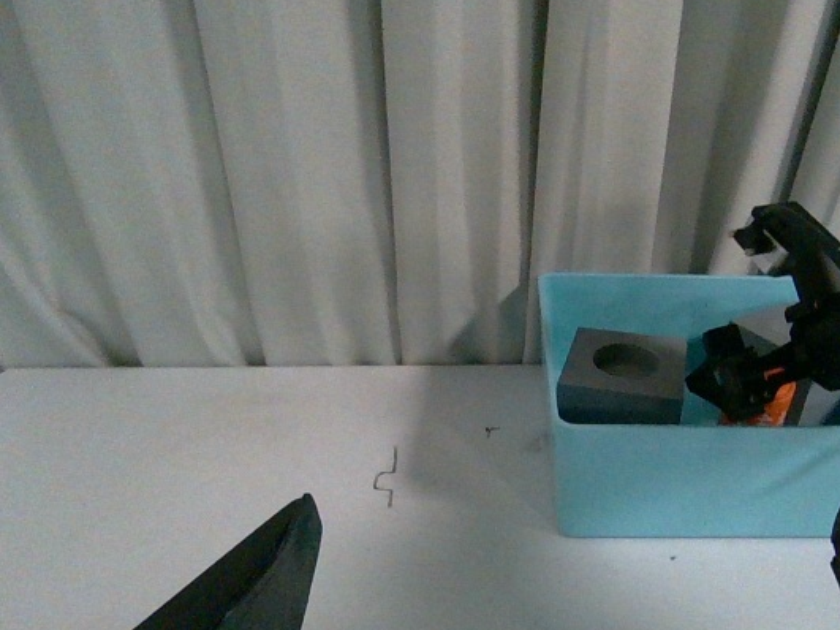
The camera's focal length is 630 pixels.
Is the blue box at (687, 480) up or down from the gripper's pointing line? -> It's down.
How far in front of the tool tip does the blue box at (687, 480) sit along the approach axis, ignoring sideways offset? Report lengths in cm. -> The blue box at (687, 480): 23.7 cm.
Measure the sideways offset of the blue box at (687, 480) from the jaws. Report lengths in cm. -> About 10.8 cm to the right.
